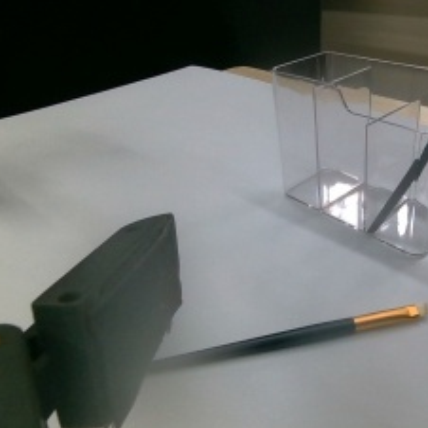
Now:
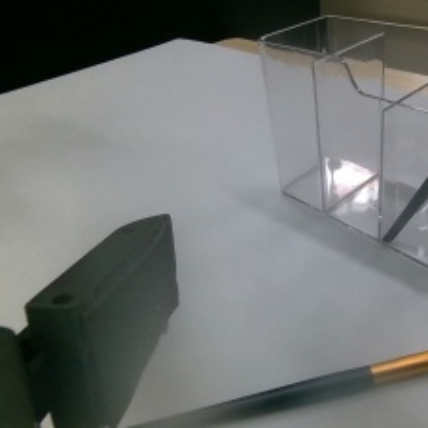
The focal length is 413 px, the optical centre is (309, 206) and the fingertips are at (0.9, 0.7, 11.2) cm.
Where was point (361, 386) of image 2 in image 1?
[344, 332]
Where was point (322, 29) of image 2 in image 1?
[322, 62]
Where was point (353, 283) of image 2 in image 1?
[342, 263]
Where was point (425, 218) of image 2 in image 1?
[400, 215]
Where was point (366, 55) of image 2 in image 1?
[356, 84]
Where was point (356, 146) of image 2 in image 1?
[348, 158]
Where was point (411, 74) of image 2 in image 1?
[393, 100]
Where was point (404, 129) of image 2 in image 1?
[385, 144]
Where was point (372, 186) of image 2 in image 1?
[359, 190]
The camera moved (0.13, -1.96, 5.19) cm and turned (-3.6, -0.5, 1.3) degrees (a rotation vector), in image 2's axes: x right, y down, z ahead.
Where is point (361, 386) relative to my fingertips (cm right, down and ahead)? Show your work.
In image 1: (344, 332)
Lens distortion: small
Corrected for the turn = (344, 332) rotated by (3.6, 0.5, -1.3) degrees = (350, 303)
Disparity in y = 303 - 386 = -83 px
Pixels from centre = 303 - 206 = 97 px
Depth = (focal length × move down - pixels from centre × move ahead) / disparity = (413 × (-1.96) - 97 × 5.19) / (-83) = (-809.48 - 503.43) / (-83) = -1312.91 / (-83) = 15.8 cm
Right of the camera = (x - centre x) × depth / focal length = (361 - 309) × 15.8 / 413 = 2.0 cm
Down from the camera = (y - centre y) × depth / focal length = (386 - 206) × 15.8 / 413 = 6.9 cm
From the fingertips = (right, down, depth) - fingertips = (2.0, 6.9, 15.8) - (0.9, 0.7, 11.2) = (1.1, 6.2, 4.6) cm
Between the fingers? no
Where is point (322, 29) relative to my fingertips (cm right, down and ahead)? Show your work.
In image 1: (322, 62)
Lens distortion: small
Corrected for the turn = (322, 62) rotated by (3.6, 0.5, -1.3) degrees = (322, 32)
Disparity in y = 32 - 29 = 3 px, too small to triangulate
Estimated depth ≈ 24.5 cm
Right of the camera = (x - centre x) × depth / focal length = (322 - 309) × 24.5 / 413 = 0.8 cm
Down from the camera = (y - centre y) × depth / focal length = (29 - 206) × 24.5 / 413 = -10.5 cm
From the fingertips = (right, down, depth) - fingertips = (0.8, -10.5, 24.5) - (0.9, 0.7, 11.2) = (-0.1, -11.2, 13.3) cm
Between the fingers? no
